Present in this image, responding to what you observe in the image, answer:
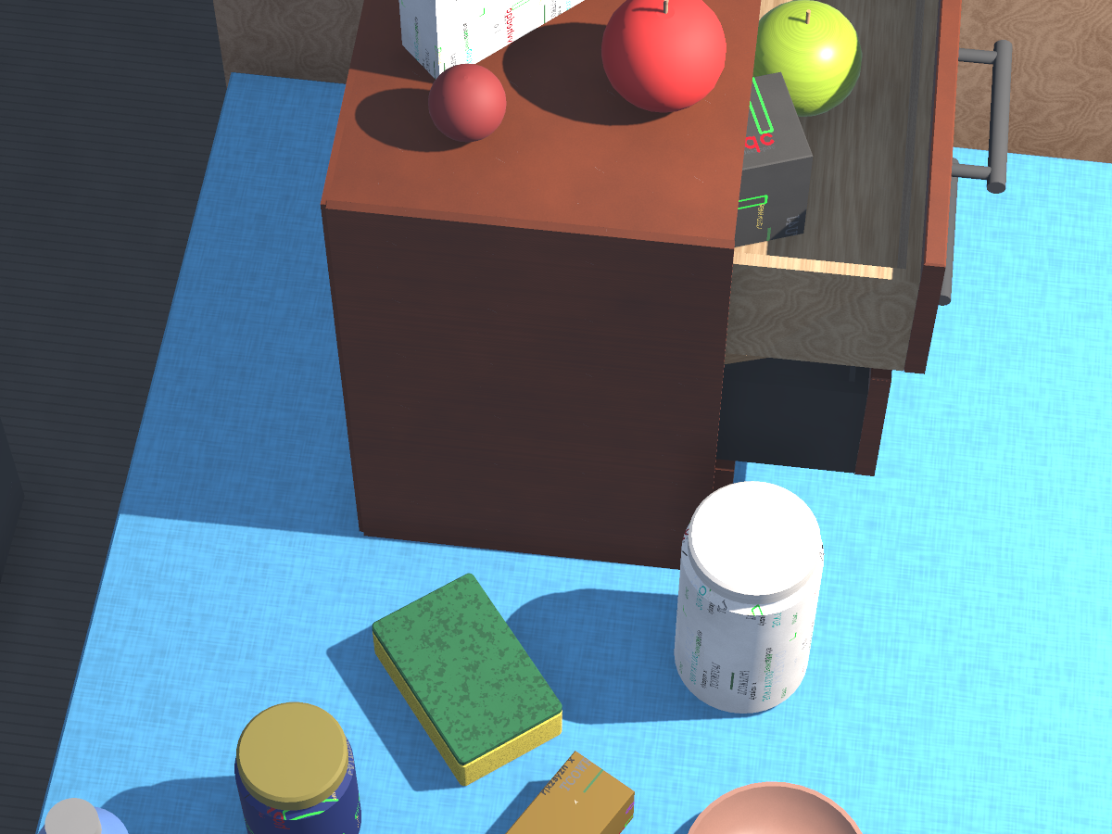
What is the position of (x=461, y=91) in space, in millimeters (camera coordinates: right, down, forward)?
(-51, -176, 1500)

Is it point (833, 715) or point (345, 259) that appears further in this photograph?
point (833, 715)

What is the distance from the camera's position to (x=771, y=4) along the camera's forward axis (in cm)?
173.4

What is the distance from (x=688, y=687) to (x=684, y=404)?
0.20 meters

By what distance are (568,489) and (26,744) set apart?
911 mm

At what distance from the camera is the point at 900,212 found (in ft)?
5.40

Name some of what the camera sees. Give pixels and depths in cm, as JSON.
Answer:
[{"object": "ball", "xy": [467, 102], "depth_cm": 150.0}]

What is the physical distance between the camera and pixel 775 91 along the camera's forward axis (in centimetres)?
160.0

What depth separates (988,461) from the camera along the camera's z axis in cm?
183.1

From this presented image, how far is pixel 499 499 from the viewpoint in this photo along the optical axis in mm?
1741

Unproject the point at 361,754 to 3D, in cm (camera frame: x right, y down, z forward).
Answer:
(-12.0, 20.8, 171.5)

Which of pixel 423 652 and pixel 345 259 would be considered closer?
pixel 345 259

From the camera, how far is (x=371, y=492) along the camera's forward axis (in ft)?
5.75

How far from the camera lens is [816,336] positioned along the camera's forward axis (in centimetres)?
157.0

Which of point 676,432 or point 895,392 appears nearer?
point 676,432

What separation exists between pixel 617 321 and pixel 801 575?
7.38 inches

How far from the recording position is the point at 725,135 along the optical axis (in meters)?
1.53

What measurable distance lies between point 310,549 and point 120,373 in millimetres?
924
